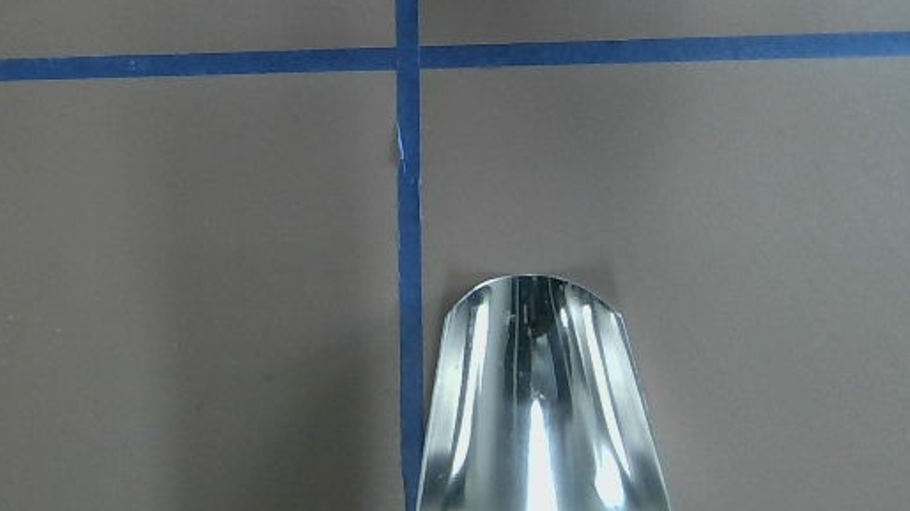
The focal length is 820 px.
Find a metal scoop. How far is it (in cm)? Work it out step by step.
Pixel: (539, 441)
Opposite edges: (425, 429), (650, 429)
Apparent span = 650 - 425 = 225 px
Physical span ~ 8.8 cm
Depth = focal length * physical span / apparent span = 820 * 8.8 / 225 = 32.1 cm
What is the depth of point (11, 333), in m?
0.366
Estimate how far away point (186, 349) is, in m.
0.358
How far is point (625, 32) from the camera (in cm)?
34.3
